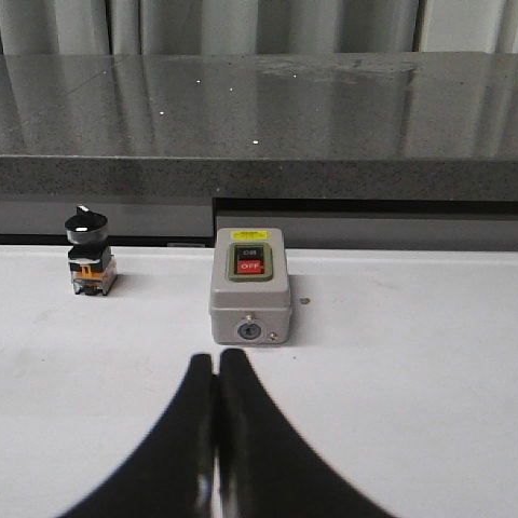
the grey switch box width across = 54 mm
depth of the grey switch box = 373 mm
